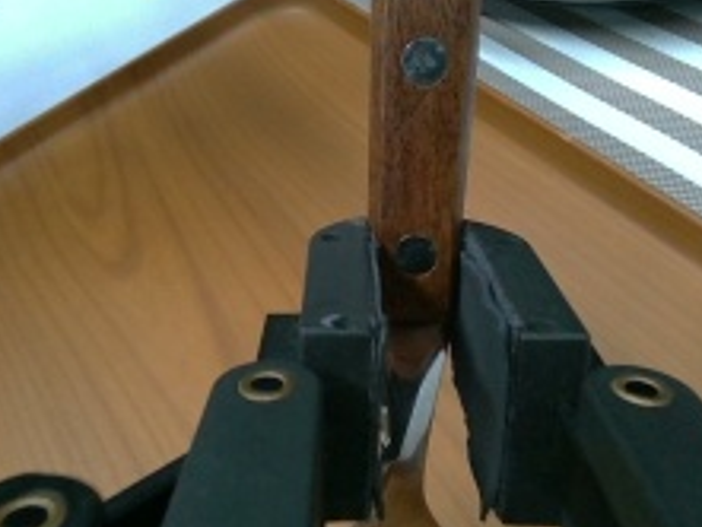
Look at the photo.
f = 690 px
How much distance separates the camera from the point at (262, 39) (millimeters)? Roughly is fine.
Somewhere near 328 mm.
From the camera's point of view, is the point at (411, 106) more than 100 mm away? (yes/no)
No
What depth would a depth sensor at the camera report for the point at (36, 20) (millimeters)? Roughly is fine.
That's 413 mm.
